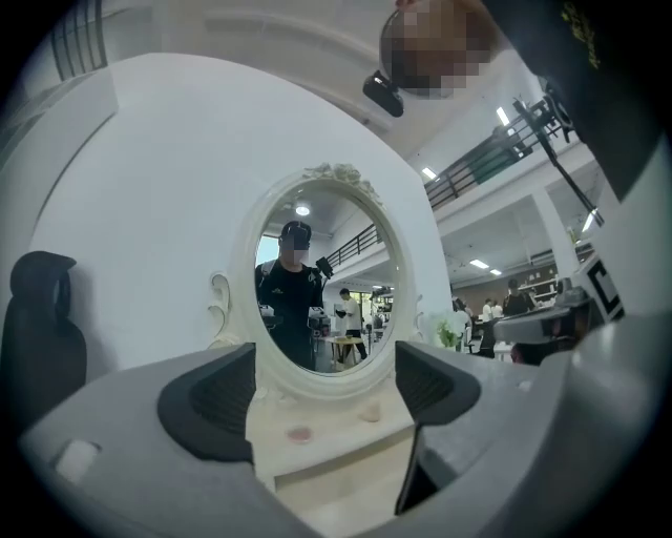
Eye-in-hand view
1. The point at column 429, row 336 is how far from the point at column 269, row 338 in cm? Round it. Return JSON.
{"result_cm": 54}
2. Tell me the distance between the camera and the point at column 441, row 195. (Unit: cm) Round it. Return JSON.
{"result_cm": 276}
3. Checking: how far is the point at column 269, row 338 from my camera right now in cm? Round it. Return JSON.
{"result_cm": 31}
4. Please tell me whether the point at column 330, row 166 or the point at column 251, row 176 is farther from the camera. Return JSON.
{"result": "point at column 330, row 166"}
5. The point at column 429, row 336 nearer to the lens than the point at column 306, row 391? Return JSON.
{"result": false}
